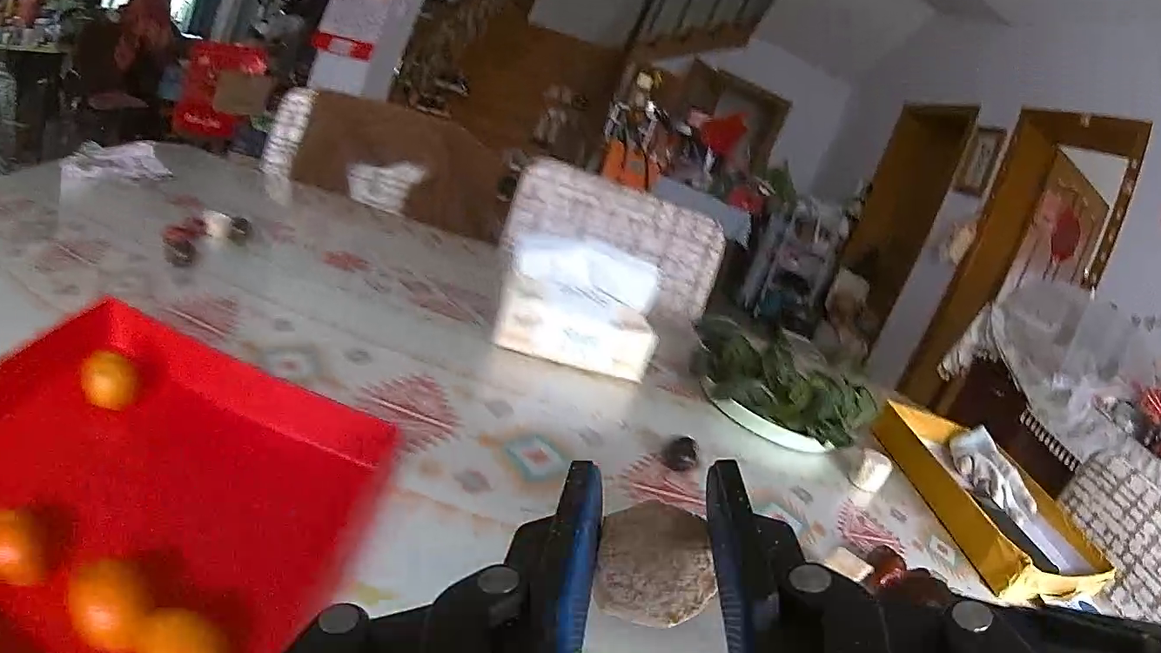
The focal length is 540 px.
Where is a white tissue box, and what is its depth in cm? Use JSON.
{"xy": [548, 321], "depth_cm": 43.5}
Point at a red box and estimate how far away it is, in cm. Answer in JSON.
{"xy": [233, 482], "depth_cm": 19.0}
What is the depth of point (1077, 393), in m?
1.194
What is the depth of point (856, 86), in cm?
434.8
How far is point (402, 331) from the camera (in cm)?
39.7
